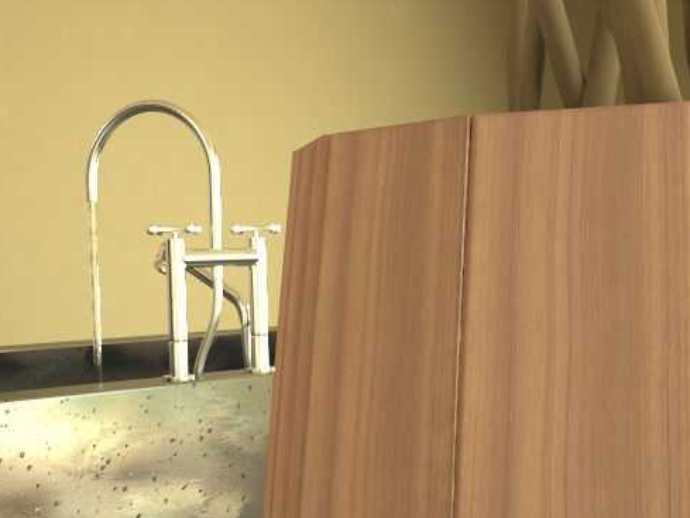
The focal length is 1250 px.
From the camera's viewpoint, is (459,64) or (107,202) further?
(459,64)

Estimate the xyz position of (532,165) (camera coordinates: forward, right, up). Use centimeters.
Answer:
(27, 4, 2)

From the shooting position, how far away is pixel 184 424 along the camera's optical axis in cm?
196

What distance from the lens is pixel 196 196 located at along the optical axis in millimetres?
6017

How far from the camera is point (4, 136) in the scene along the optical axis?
17.6ft

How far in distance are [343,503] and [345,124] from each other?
6.39m

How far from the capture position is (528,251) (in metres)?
0.27

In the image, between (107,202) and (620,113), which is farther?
(107,202)

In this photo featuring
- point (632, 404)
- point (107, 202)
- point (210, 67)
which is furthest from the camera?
point (210, 67)

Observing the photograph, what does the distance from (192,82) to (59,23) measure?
28.4 inches

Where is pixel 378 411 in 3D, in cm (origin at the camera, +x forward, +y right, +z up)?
(29, 1, -3)

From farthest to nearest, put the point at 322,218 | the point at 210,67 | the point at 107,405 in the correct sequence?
1. the point at 210,67
2. the point at 107,405
3. the point at 322,218

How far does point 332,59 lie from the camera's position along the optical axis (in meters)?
6.59

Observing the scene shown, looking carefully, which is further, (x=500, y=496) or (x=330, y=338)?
(x=330, y=338)

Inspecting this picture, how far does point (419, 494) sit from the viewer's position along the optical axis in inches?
10.8

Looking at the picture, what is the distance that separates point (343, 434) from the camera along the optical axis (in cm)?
29

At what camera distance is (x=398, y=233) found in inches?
11.3

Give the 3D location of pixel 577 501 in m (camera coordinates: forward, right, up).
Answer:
(0.26, 0.05, -0.05)

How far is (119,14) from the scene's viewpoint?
5.76 meters

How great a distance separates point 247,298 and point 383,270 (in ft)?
19.5

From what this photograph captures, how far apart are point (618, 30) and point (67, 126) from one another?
5460mm

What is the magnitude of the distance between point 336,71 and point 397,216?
21.0 ft
